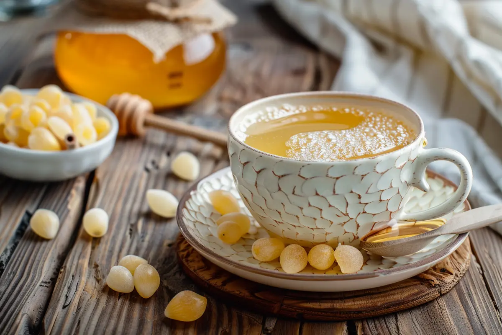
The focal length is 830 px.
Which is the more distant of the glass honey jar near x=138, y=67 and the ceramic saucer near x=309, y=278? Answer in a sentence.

Of the glass honey jar near x=138, y=67 and the ceramic saucer near x=309, y=278, the more remote from the camera is the glass honey jar.

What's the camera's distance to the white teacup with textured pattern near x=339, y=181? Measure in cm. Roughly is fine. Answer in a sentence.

The estimated depth of the white teacup with textured pattern near x=339, y=181 from the camera is 38 centimeters.

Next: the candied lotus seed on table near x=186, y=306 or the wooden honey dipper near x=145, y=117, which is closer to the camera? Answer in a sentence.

Between the candied lotus seed on table near x=186, y=306 and the wooden honey dipper near x=145, y=117, the one that comes first in depth is the candied lotus seed on table.

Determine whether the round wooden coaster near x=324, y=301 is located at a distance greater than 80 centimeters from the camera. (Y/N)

N

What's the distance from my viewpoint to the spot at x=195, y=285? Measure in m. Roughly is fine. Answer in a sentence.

The range from the camera to the spot at x=195, y=285 is 0.41 meters.

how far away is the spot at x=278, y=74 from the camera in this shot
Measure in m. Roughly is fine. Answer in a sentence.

In this image, the depth of the spot at x=278, y=74 is roughly 0.73 meters.

